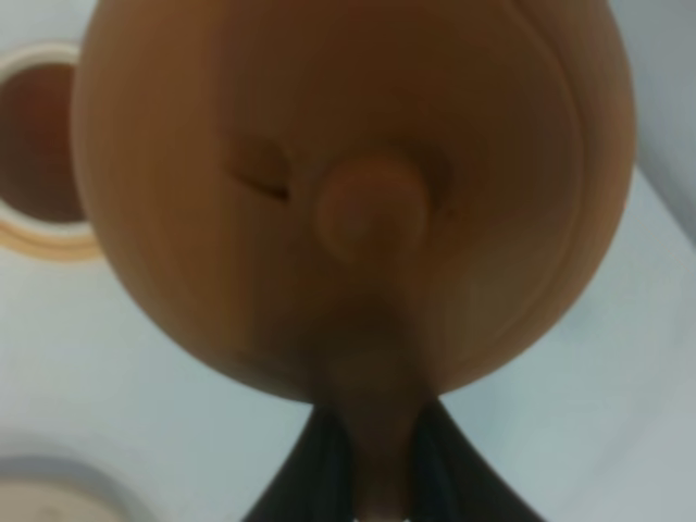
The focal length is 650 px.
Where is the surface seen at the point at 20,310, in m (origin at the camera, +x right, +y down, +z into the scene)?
(-0.116, 0.016, 0.236)

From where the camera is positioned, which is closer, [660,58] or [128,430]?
[128,430]

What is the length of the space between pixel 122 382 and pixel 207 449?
0.04 metres

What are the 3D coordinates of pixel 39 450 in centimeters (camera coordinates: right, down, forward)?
(-11.2, 6.8, 24.2)

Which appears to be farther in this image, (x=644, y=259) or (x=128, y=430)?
(x=644, y=259)

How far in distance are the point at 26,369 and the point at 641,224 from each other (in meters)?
0.32

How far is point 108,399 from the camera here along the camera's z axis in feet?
0.82

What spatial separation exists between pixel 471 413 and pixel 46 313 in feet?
0.66

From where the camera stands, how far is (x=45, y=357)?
24.1cm

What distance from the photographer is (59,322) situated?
0.794 ft

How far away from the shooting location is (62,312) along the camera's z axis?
242mm

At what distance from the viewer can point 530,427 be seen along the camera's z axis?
1.137ft

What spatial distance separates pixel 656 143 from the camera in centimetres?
37.4

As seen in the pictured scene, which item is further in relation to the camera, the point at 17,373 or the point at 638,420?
the point at 638,420

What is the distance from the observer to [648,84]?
368mm

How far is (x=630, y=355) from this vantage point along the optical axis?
1.231ft

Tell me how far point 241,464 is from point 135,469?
0.139ft

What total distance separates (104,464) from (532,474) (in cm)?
21.6

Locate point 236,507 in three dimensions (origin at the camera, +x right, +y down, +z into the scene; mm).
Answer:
(-45, 101, 274)

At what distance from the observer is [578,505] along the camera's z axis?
36.3cm

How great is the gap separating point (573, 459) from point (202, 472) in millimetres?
206
